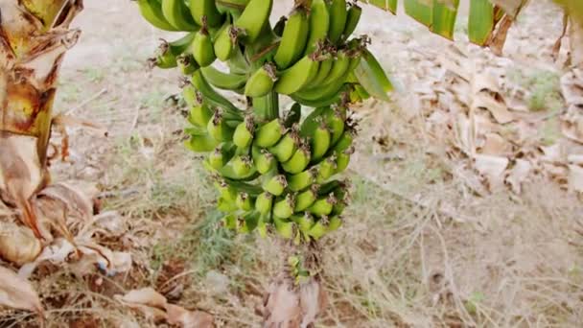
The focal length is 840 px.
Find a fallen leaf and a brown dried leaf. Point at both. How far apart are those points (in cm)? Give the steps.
Fallen leaf: pixel (146, 302), depth ≈ 292.8 cm
Brown dried leaf: pixel (70, 199), depth ≈ 267.3 cm
Difference in the image plane ≈ 42.1 cm
Depth difference = 292.8 − 267.3 = 25.5 cm
Distance = √(difference in the image plane² + depth difference²) = √(42.1² + 25.5²) = 49.2 cm
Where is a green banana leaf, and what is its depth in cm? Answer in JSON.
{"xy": [373, 77], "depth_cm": 224.6}
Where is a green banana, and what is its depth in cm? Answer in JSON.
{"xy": [292, 39], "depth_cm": 196.1}
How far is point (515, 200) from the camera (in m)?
3.596
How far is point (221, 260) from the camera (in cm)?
323.1
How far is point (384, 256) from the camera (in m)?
3.323
